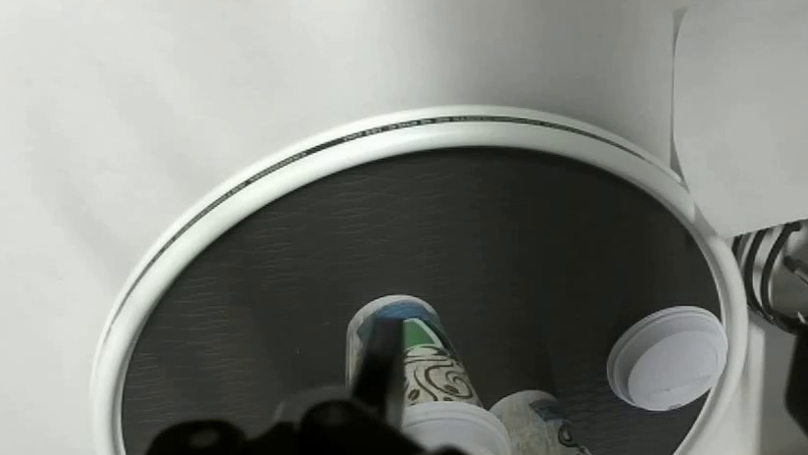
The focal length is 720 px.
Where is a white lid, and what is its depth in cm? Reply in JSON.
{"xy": [667, 358], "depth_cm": 50.9}
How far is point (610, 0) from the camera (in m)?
0.374
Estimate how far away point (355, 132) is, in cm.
37.6
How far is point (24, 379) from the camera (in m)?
0.434
